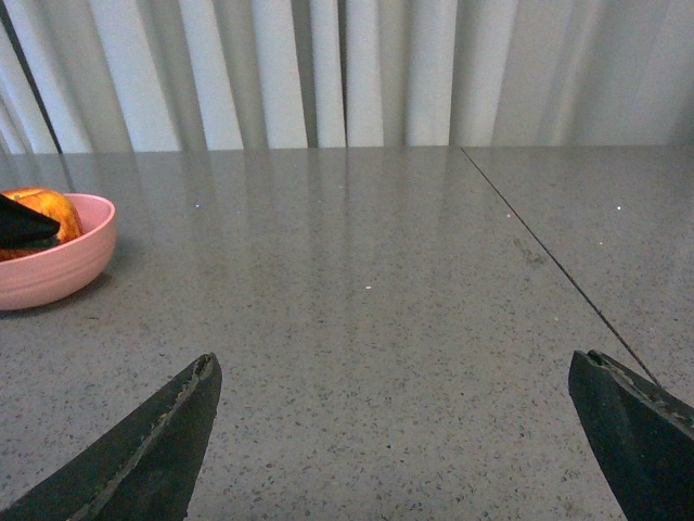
[request] side-to-side offset of the bowl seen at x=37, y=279 from fingertips
Use a full sentence.
[reply] I need to move sideways to line up with the bowl, and the move is 0.218 m to the left.
[request] What is the forward (approach-axis) distance from the jaw tips to the bowl? Use a full sentence.
[reply] Projected onto the approach axis, the distance from the fingertips to the bowl comes to 0.168 m.
